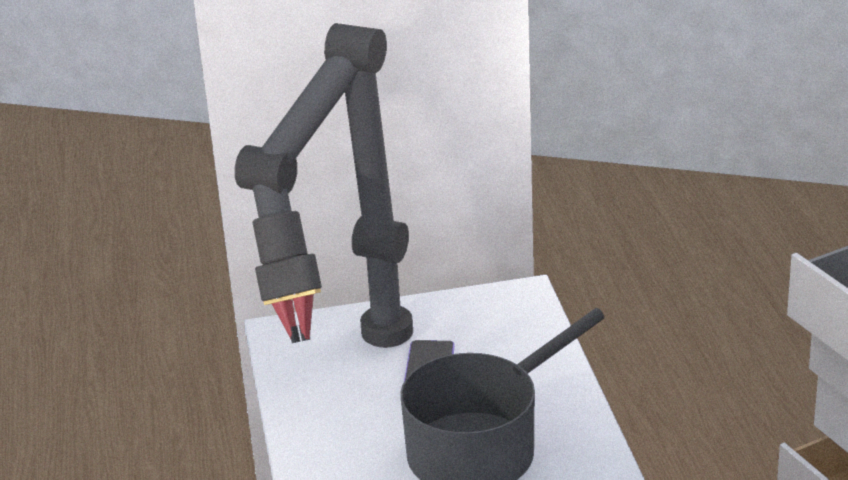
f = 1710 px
[request] What's the spatial distance between the spot at 839,48 and the spot at 500,470? Measure in feet. A rough figure will do.
[reply] 9 ft.
[request] How far is the spot at 272,273 from where the picture was taken? Measure in feet. A rough figure will do.
[reply] 8 ft.
[request] Of the two, the spot at 411,424 and the spot at 839,48, which one is farther back?
[reply] The spot at 839,48.
[request] distance from camera to the pot located at 475,407? Measure in feet. A rough figure will do.
[reply] 9 ft.
[request] the depth at the spot at 500,470? Measure in feet. A rough figure will do.
[reply] 8 ft.
[request] Depth difference? the spot at 571,317 vs. the spot at 411,390. Measure in feet. A rough figure will do.
[reply] 6 ft.
